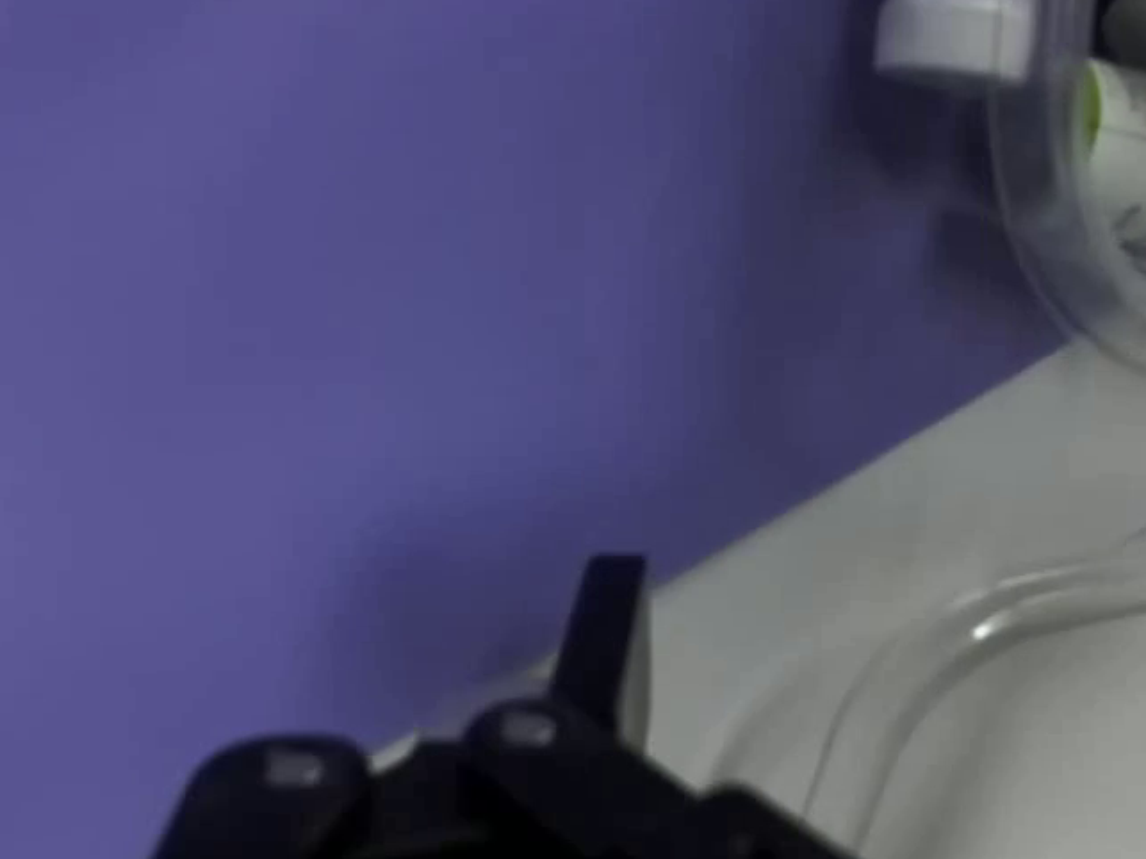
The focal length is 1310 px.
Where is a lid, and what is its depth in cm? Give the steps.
Position in the image: (949, 31)
Endpoints: (877, 36), (1032, 40)
Size in the image = √((1032 - 877)² + (40 - 36)²) = 155 px
Real size ≈ 2.0 cm
Depth = focal length × real size / size in the image = 1310 × 2.0 / 155 = 16.9 cm
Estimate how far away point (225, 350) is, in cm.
15.0
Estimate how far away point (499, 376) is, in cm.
16.7
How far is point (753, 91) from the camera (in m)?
0.177
